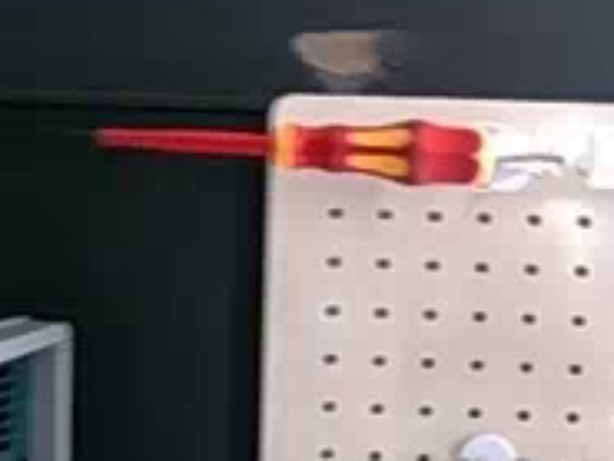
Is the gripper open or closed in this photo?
The state of the gripper cannot be determined, as no gripper is clearly visible.
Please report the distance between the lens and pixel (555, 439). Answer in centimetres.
Roughly 42.0 centimeters from the viewpoint.
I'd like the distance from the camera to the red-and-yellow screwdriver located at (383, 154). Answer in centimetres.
Looks like 33.3 centimeters.
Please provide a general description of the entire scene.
A red and yellow tool with a long, thin shaft lies horizontally across the top of a pale panel perforated with rows of small dark holes. The panel stands out against a dark background, and a round white object is partly visible at the bottom edge. Part of a grey-framed object appears in the lower left corner.
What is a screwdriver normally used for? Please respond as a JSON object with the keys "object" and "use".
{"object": "screwdriver", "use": "tightening and loosening screws"}
